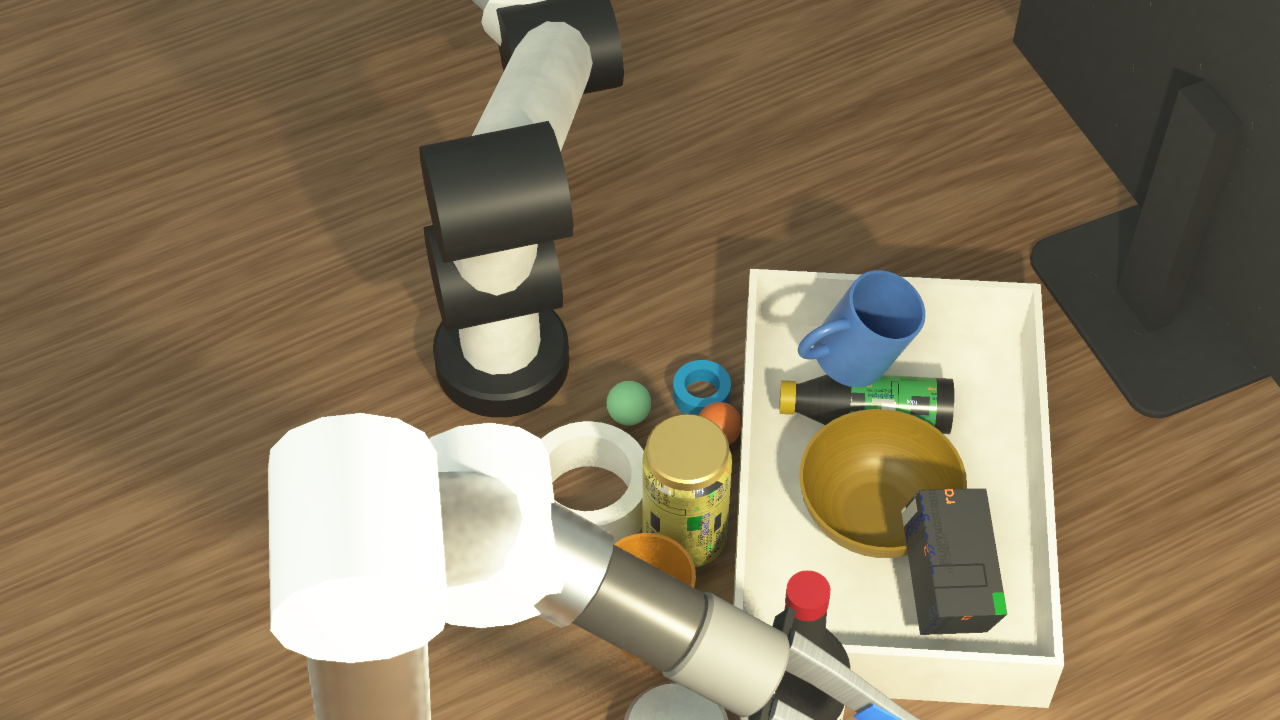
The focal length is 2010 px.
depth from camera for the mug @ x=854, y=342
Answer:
1.70 m
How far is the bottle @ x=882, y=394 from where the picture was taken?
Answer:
1.76 m
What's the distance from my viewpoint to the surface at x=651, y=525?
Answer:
1.68 m
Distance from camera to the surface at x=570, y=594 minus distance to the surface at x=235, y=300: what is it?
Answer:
-0.70 m
